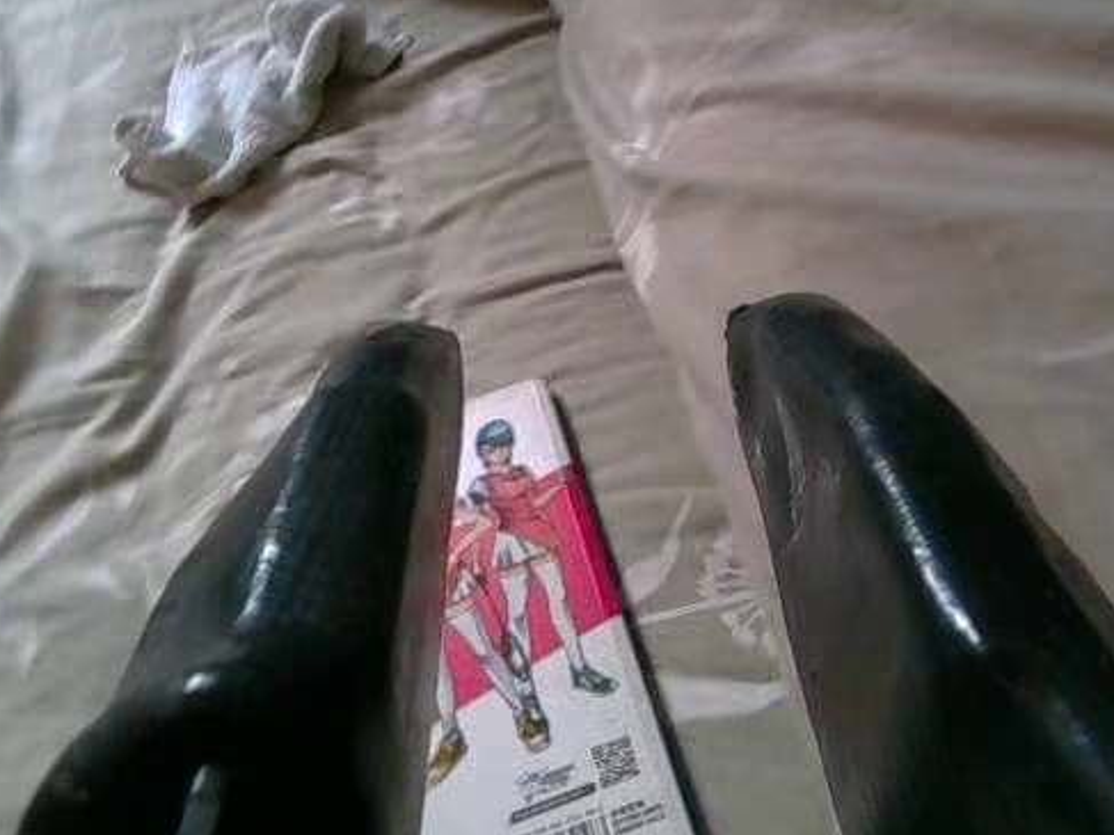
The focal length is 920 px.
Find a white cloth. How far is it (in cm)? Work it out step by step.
Location: (248, 94)
Opposite edges: (131, 185), (354, 5)
Size in pixels = √((354 − 131)² + (185 − 5)²) = 287 px
Physical size ≈ 18.2 cm
Depth = focal length × physical size ÷ size in pixels = 920 × 18.2 ÷ 287 = 58.3 cm
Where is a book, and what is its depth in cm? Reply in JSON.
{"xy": [547, 751], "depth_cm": 30.4}
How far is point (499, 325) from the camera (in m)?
0.441
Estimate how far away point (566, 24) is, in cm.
50.0
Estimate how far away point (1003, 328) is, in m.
0.245
